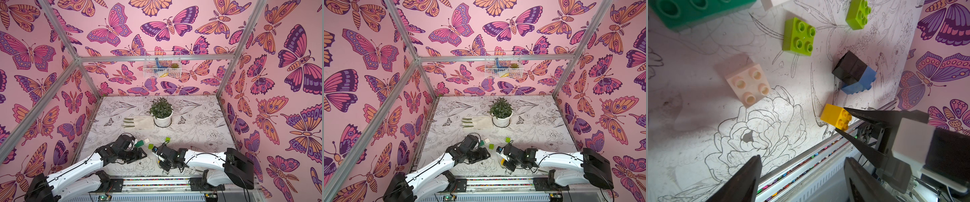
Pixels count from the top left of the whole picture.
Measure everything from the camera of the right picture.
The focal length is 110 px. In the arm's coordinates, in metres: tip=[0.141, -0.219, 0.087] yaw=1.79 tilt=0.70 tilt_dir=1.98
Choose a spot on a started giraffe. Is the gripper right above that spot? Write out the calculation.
Started giraffe: at (853, 73)
Where the gripper would land: (766, 123)
Offset right in the image: about 0.132 m
Offset up in the image: about 0.055 m
Image right, in the arm's axes = (cos(yaw), sin(yaw)) = (cos(1.79), sin(1.79)) = (-0.217, 0.976)
Image up, in the arm's axes = (-sin(yaw), cos(yaw)) = (-0.976, -0.217)
Move = offset right * image right + offset up * image up = 0.132 * (-0.217, 0.976) + 0.055 * (-0.976, -0.217) = (-0.082, 0.117) m
Goal = tip + move = (0.141, -0.219) + (-0.082, 0.117) = (0.059, -0.102) m
Distance to move = sqrt((-0.082)^2 + 0.117^2) = 0.143 m
Lined up (within 0.02 m)? 0.143 >= 0.02, so no
